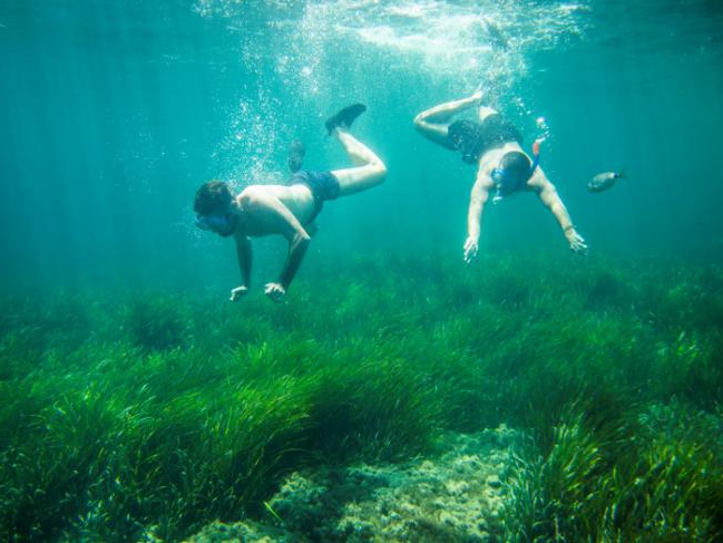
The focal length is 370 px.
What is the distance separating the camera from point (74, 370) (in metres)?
5.90

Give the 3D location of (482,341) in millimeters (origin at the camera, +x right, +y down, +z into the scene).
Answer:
(2265, 1311, 6925)

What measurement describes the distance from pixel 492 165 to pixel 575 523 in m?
6.03

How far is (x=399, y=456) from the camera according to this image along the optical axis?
3.73m

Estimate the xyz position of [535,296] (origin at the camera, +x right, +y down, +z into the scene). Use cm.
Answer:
(438, 62, 935)

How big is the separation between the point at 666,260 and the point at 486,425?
18088 millimetres

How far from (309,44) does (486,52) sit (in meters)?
12.9

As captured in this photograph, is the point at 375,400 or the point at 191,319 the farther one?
the point at 191,319

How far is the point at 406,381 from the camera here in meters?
4.18

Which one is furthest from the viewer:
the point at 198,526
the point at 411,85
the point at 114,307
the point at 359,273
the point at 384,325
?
the point at 411,85

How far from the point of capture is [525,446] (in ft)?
11.5

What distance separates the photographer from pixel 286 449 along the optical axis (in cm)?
323

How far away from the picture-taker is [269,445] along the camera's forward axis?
3.34 meters

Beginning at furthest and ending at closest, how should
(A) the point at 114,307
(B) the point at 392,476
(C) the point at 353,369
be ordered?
1. (A) the point at 114,307
2. (C) the point at 353,369
3. (B) the point at 392,476

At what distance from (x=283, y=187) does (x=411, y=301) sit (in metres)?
5.49

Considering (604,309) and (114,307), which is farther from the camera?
(114,307)

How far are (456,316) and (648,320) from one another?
13.7 ft

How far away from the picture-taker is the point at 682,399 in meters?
4.67

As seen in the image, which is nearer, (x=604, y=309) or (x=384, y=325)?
(x=384, y=325)

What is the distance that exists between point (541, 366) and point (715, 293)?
6.94 meters

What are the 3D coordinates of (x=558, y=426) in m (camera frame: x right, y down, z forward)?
(1.93, 1.52, 3.64)

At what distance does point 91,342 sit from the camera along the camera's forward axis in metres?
7.92

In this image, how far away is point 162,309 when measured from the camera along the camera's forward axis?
845 centimetres
